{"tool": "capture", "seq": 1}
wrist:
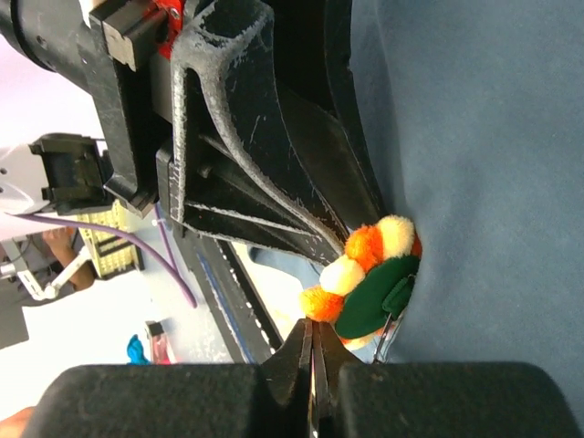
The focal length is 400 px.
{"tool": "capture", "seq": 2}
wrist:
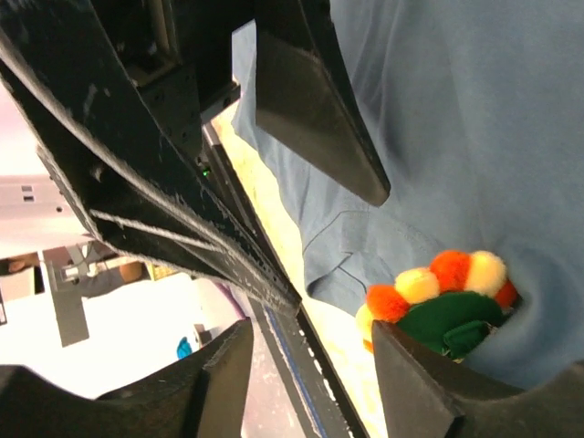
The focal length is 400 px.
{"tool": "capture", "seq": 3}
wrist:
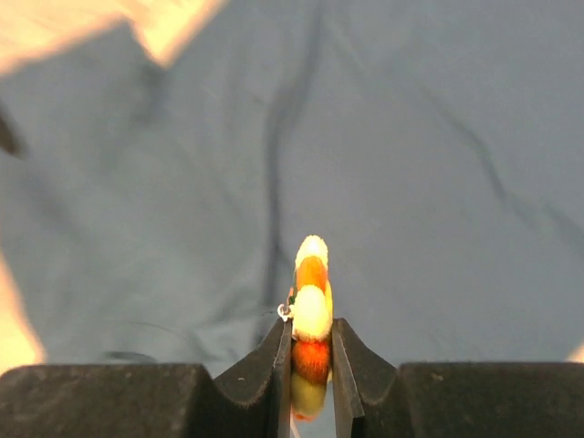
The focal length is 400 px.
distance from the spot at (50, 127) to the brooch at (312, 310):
398 mm.
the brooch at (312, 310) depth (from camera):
123 mm.
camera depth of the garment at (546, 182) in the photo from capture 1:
113 mm.
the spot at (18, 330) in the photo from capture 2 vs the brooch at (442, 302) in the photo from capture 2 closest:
The brooch at (442, 302) in the photo from capture 2.
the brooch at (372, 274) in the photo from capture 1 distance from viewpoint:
139 mm.
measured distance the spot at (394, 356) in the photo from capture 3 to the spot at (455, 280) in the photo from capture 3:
77 mm.
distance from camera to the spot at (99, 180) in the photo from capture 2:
131 mm.
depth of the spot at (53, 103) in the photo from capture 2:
89 mm.
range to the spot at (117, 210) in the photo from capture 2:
136 mm.
